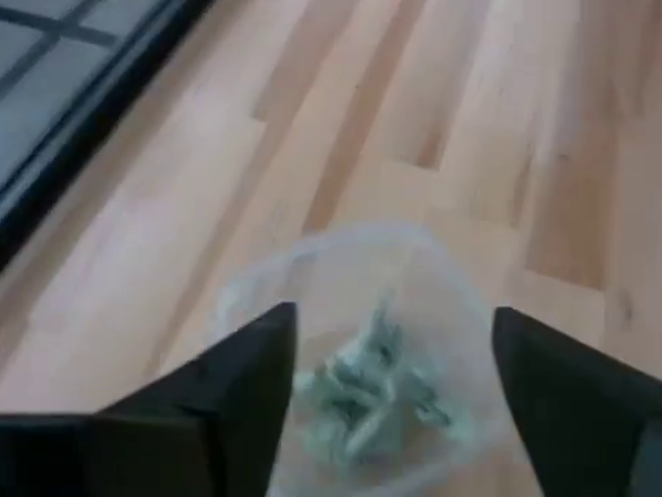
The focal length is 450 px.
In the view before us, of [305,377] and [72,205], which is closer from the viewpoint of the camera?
[305,377]

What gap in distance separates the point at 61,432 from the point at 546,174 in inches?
10.64

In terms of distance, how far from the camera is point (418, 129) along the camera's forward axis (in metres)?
0.278

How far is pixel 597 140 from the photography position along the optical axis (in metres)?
0.267

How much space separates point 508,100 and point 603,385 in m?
0.267

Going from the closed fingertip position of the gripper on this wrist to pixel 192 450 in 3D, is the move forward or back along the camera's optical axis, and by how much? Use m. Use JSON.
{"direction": "back", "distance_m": 0.052}

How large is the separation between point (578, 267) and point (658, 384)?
17.6 cm

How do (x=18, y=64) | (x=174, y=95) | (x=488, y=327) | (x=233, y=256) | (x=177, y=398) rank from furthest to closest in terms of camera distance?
1. (x=18, y=64)
2. (x=174, y=95)
3. (x=233, y=256)
4. (x=488, y=327)
5. (x=177, y=398)

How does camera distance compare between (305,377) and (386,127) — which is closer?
(305,377)

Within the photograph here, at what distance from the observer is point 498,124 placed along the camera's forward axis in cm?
27.6

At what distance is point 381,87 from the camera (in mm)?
303

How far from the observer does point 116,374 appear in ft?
0.723

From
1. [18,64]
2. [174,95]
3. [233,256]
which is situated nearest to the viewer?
[233,256]

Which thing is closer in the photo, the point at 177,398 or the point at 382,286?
the point at 177,398

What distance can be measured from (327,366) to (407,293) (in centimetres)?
5.6

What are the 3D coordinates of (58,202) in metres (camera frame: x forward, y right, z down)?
(0.282, -0.165, -0.028)

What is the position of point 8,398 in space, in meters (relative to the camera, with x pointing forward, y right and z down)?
(0.219, -0.152, 0.071)

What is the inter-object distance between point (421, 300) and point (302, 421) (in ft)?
0.270

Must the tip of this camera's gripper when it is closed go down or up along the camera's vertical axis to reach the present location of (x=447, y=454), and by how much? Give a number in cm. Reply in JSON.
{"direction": "down", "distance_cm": 7.0}

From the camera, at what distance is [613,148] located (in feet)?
0.862

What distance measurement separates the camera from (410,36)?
13.04 inches

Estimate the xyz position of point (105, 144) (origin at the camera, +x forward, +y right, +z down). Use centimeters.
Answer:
(30.5, -14.8, -6.9)

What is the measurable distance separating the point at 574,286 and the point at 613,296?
19 millimetres

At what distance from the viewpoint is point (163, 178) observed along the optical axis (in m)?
0.284

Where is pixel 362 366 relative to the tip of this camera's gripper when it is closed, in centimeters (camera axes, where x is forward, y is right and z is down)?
(9.8, -0.3, 3.5)

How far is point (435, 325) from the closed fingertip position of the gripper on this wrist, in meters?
0.118

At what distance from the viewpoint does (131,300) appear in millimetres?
242
